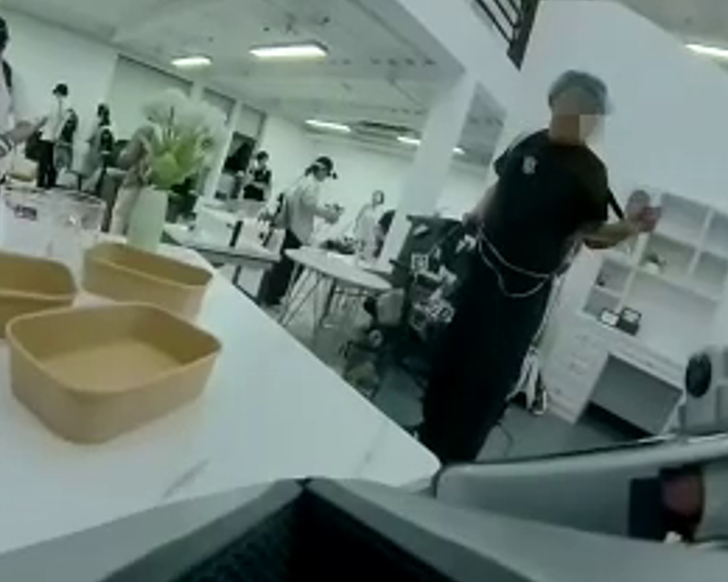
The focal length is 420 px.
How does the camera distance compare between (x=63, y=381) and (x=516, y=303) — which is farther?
(x=516, y=303)

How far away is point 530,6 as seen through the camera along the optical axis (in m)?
3.864

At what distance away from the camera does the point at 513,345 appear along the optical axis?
142.9 cm

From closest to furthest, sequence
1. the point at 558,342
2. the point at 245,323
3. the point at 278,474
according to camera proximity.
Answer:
the point at 278,474, the point at 245,323, the point at 558,342

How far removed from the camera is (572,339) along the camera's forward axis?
325.5cm

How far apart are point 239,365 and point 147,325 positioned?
107 millimetres

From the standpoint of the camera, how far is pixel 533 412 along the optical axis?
9.770 feet

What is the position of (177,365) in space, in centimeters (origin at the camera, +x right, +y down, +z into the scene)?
(-17.3, 7.2, 36.9)

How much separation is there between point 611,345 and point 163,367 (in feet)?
11.470

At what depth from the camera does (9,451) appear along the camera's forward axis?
0.617 feet

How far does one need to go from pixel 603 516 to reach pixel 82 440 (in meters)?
0.275

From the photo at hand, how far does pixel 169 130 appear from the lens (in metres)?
0.588

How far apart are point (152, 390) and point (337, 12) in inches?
154.91

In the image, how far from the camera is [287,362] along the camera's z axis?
1.601 ft

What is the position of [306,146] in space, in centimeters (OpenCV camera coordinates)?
(-68.9, -181.7, 509.1)

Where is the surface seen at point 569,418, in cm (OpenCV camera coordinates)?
(162.0, 98.7, 317.1)

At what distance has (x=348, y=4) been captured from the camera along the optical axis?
3.087m

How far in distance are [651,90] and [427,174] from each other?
2.098 metres

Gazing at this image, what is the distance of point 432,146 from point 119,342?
347.9 centimetres

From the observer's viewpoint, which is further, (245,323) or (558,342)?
(558,342)

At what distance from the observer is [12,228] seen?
37.6 cm

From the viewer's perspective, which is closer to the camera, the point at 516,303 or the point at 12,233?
the point at 12,233

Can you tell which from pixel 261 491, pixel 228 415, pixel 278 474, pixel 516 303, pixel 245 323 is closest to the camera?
pixel 261 491
